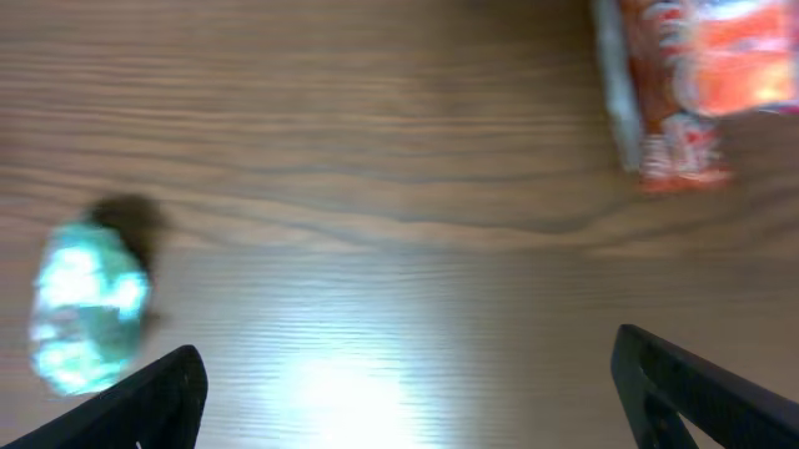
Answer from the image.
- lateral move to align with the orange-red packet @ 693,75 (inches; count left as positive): -6.3
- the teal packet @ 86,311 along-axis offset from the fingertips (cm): 13.1
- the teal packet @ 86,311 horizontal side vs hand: left
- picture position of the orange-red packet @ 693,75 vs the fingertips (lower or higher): higher
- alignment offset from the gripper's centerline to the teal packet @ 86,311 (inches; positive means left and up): [7.6, -3.2]
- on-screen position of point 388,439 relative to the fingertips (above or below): below
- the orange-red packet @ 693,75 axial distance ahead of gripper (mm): 159
